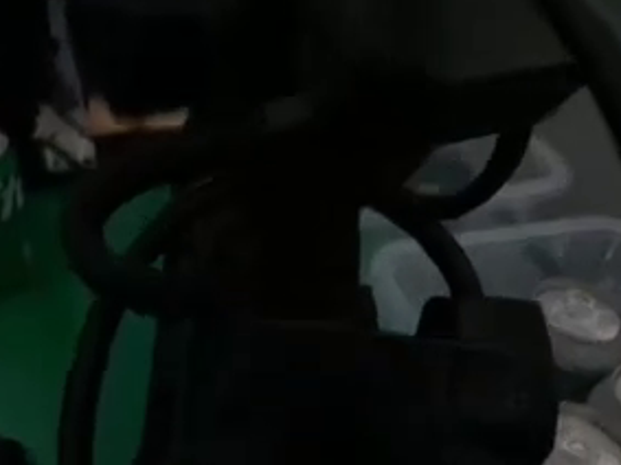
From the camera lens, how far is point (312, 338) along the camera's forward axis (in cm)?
11.0

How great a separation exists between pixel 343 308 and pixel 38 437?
15.12 inches

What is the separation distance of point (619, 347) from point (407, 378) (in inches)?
13.18

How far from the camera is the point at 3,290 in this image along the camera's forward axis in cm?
55.8

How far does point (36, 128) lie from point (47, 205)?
7.8cm

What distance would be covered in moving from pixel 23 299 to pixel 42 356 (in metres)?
0.072

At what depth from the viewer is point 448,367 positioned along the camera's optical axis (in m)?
0.118

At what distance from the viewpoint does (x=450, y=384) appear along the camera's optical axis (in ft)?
0.383

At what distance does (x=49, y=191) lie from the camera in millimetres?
692

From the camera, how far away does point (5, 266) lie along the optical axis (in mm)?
547

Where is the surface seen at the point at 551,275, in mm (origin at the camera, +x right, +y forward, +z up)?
(143, 452, -27)

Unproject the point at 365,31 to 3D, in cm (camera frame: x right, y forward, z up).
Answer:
(0.8, 12.2, 3.3)

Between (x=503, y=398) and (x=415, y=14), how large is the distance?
64 mm

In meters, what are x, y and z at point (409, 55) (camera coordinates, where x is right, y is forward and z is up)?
(0.015, 0.121, 0.028)

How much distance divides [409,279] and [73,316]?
0.282m

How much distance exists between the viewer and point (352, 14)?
0.122 metres

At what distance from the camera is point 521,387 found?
4.75 inches

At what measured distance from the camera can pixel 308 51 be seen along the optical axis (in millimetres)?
132
